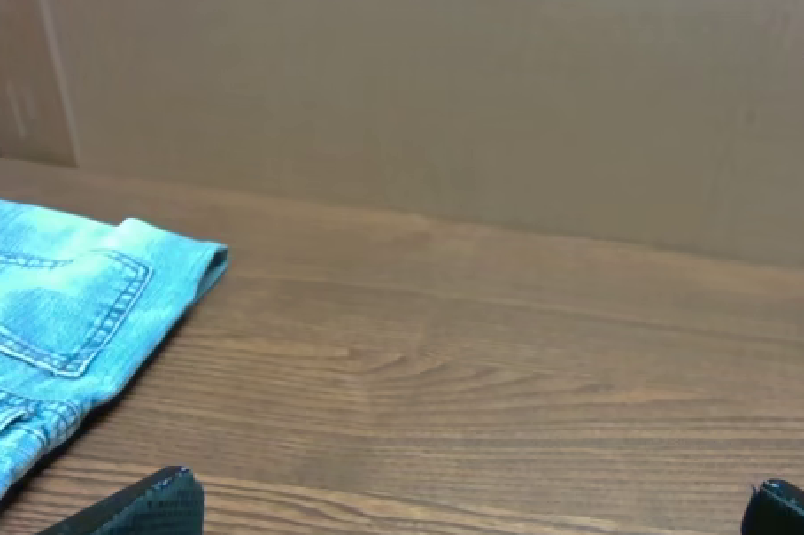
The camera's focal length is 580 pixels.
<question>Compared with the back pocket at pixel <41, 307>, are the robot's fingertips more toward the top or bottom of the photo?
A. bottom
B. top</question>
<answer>A.</answer>
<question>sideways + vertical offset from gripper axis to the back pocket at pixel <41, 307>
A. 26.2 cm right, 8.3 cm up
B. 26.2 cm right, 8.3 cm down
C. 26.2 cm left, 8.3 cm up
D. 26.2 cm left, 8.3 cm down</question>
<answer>D.</answer>
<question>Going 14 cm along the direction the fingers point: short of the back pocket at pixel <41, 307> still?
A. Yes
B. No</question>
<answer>A.</answer>
